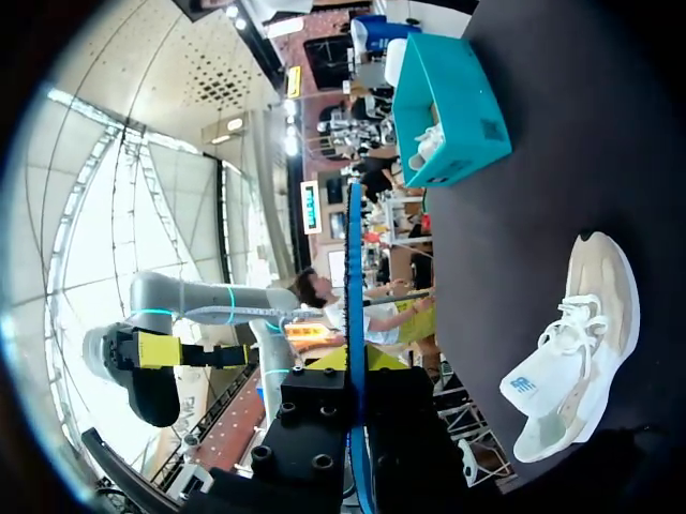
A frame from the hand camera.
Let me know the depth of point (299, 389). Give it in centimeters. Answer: 6.4 cm
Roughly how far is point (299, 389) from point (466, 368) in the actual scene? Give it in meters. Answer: 0.708 m
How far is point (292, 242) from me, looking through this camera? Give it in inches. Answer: 274.2 in
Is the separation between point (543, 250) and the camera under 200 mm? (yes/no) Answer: No
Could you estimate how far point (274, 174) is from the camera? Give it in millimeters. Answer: 6036 mm
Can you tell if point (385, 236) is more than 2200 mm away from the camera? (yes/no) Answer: Yes
